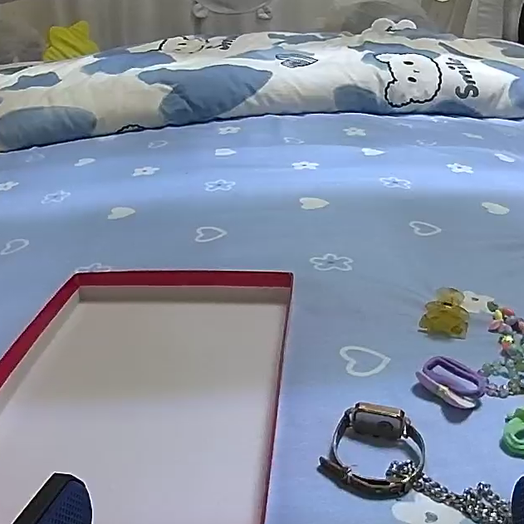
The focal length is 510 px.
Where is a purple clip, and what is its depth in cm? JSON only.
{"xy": [444, 377], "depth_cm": 35.3}
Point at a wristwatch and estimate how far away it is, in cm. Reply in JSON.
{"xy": [375, 422], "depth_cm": 31.9}
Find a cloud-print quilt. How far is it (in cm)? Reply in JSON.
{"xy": [172, 80], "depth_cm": 96.5}
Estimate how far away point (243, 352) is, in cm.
39.5
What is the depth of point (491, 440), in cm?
31.4
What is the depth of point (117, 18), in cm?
138.2
